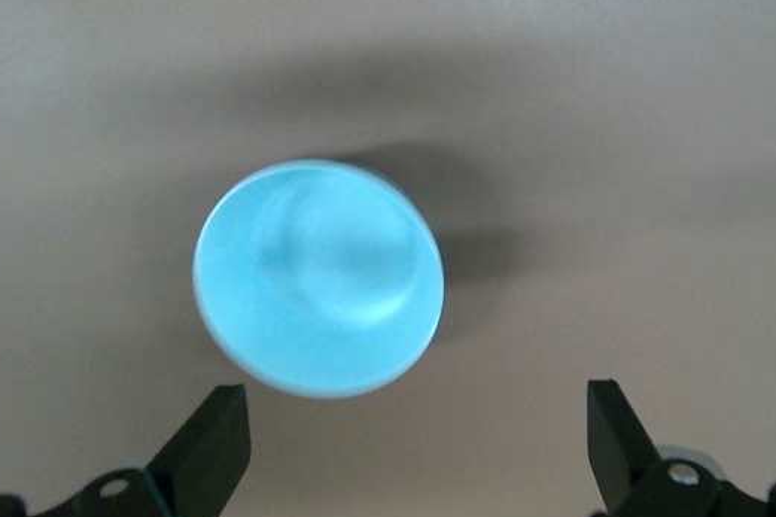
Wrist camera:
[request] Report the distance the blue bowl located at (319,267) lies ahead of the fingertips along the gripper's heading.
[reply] about 0.156 meters
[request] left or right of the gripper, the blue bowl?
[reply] left
